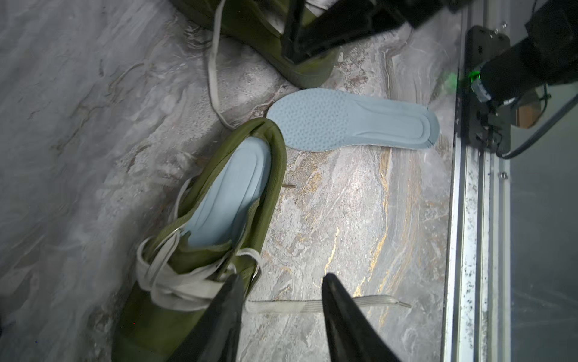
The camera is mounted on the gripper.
[request] Give me the range from the camera to point [414, 213]. Report lengths in centimetres. No need to be exact. Write numbers in words.
[reply] Twenty-eight centimetres
[request] Depth reading at point [152, 117], in centimetres? No need to be exact. Write numbers in words.
[reply] Twenty-five centimetres
[request] If you measured straight from point [414, 213] to point [152, 117] with a ruler, what would you get, in centimetres? No need to be exact. Write numbers in words.
[reply] Thirty-six centimetres
[request] Is the distance from the camera to point [452, 56] smaller than the distance from the camera to point [160, 101]?
[reply] No
[request] So how far away from us is point [56, 297] in this picture, in centimetres? No need to be exact. Write numbers in words.
[reply] Twenty-one centimetres
[request] For this image, determine the depth of point [288, 216]. Report lengths in centimetres. No need to be exact. Write numbers in words.
[reply] Twenty-five centimetres
